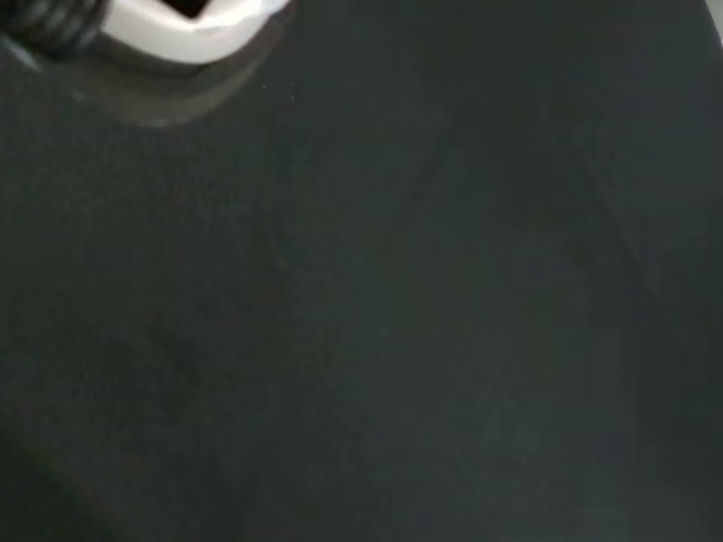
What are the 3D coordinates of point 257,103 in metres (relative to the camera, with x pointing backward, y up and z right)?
(-0.439, 0.075, -0.046)

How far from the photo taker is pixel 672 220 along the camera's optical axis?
0.780 metres

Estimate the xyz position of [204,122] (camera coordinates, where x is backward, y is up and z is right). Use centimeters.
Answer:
(-41.3, 6.2, -6.6)

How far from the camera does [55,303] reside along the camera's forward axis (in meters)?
0.344

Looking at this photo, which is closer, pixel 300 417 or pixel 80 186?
pixel 80 186

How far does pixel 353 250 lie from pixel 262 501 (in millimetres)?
132

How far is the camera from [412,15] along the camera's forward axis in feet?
1.786

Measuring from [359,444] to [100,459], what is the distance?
14.3 cm

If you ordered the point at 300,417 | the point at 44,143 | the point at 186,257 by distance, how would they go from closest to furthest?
the point at 44,143 → the point at 186,257 → the point at 300,417

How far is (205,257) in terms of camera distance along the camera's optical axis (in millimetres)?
401

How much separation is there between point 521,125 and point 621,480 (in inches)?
9.57

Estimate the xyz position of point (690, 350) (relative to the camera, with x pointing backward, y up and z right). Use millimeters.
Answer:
(-768, -62, 256)

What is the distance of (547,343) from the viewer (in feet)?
1.975

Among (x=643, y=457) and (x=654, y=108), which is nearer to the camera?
(x=643, y=457)

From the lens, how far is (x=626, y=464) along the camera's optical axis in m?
0.658

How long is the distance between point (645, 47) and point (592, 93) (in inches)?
4.65

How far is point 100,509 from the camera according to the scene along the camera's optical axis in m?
0.344

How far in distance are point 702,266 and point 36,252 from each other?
24.22 inches

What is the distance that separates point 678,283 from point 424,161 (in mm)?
329

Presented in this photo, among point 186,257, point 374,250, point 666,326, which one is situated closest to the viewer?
point 186,257

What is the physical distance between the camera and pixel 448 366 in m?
0.519

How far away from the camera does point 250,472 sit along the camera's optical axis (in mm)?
401

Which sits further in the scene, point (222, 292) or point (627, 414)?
point (627, 414)
